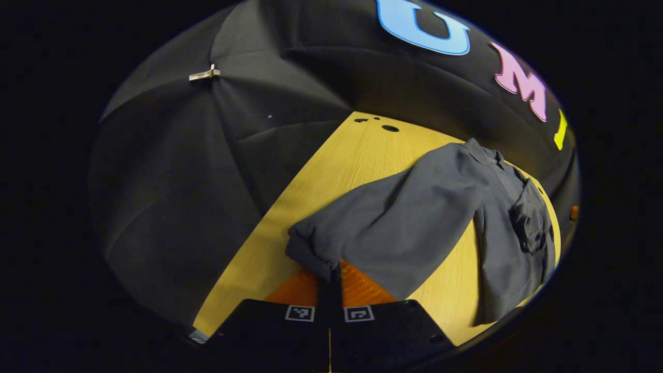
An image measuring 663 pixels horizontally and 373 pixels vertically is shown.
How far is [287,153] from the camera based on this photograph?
1.796 feet

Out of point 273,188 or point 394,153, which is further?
point 273,188

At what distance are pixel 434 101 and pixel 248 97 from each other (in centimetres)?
57.4

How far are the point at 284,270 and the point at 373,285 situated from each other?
86 millimetres

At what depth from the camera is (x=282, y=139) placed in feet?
1.673

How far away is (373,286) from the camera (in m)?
0.090

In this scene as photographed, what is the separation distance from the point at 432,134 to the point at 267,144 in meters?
0.549

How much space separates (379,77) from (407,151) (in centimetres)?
28.7

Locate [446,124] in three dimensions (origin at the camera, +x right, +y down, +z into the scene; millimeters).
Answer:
(401, -263, 430)

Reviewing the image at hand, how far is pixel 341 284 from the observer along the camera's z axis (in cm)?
9.4

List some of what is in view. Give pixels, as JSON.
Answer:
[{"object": "collar", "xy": [478, 149]}]

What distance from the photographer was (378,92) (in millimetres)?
428

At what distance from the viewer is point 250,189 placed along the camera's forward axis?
0.537 m

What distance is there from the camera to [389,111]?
0.483 metres

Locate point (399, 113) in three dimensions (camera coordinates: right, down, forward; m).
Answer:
(0.235, -0.304, 0.476)

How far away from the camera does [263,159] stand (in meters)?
0.517

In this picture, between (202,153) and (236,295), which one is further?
(202,153)

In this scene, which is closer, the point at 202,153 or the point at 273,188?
the point at 202,153
